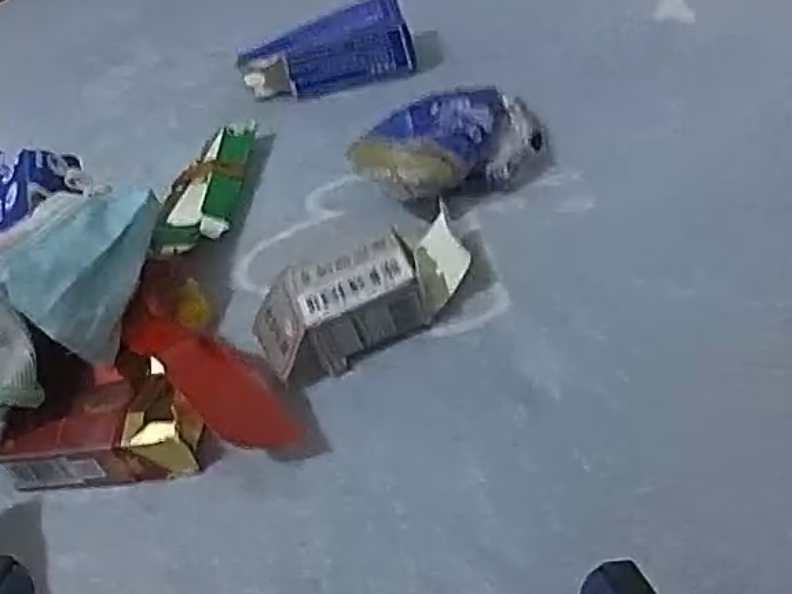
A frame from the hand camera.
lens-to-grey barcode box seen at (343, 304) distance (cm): 30.9
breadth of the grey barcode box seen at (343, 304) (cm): 4.0
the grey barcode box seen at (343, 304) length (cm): 8.9
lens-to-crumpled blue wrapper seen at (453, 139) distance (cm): 35.7
